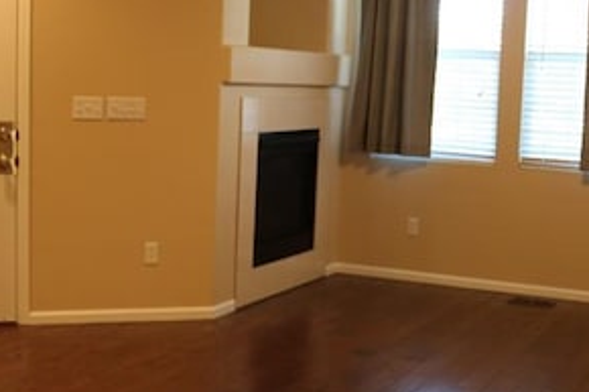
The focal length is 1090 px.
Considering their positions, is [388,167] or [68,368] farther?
[388,167]

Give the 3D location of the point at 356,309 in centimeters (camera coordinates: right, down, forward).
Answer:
(37, 68, 650)

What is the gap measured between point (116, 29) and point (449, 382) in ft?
8.21

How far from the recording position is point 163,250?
5.93m

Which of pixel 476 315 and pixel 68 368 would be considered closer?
pixel 68 368

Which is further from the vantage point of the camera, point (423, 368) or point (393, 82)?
point (393, 82)

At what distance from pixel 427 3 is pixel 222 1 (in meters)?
1.81

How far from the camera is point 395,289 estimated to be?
7159 mm

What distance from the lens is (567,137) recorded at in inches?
275

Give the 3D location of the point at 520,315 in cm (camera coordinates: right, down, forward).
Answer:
(134, 71, 649)

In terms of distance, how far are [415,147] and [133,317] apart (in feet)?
7.87

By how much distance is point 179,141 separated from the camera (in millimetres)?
5899

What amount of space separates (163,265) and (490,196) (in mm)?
2400

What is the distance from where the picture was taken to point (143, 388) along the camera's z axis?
4.68 metres

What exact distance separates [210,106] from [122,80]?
50 centimetres

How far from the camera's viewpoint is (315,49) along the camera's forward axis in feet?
23.5

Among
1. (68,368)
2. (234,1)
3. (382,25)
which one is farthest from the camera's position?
(382,25)

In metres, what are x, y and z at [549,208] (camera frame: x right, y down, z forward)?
(1.63, 0.08, 7.05)

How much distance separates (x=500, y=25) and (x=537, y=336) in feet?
7.10

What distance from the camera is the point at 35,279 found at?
5.71 metres

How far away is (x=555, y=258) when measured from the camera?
7069 millimetres

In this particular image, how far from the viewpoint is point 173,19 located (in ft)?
19.1

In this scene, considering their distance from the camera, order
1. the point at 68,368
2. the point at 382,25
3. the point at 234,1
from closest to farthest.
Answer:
1. the point at 68,368
2. the point at 234,1
3. the point at 382,25
